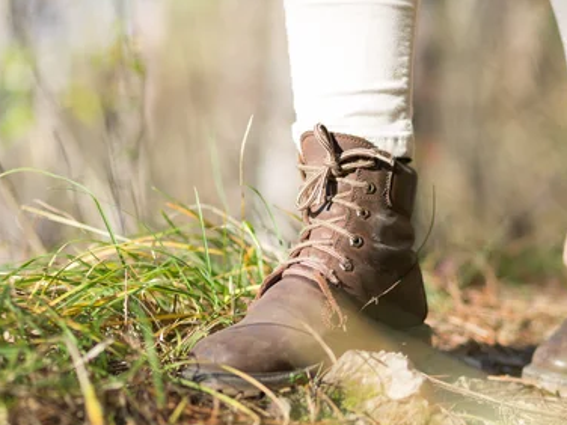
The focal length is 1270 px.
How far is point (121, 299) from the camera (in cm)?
107.4
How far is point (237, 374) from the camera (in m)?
0.982
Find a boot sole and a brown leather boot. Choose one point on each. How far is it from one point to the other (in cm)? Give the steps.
Boot sole: at (305, 373), depth ≈ 102.7 cm
Brown leather boot: at (327, 273), depth ≈ 108.4 cm
Gap across the image ≈ 8.2 cm
Depth gap = 108.4 - 102.7 = 5.7 cm
Distance = √(gap across the image² + depth gap²) = √(8.2² + 5.7²) = 10.0 cm
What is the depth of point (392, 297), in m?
1.139
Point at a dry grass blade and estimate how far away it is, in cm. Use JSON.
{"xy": [97, 419], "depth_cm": 82.6}
